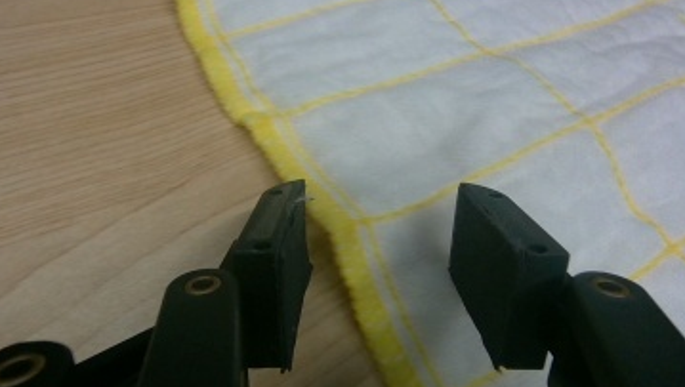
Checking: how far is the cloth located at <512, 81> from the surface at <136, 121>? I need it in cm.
12.8 centimeters
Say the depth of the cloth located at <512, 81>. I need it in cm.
15.0 centimeters
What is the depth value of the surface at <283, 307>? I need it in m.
0.072 meters
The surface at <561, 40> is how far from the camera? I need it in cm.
16.7 centimeters
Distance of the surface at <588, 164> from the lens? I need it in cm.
13.3 centimeters
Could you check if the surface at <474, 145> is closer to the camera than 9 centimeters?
No
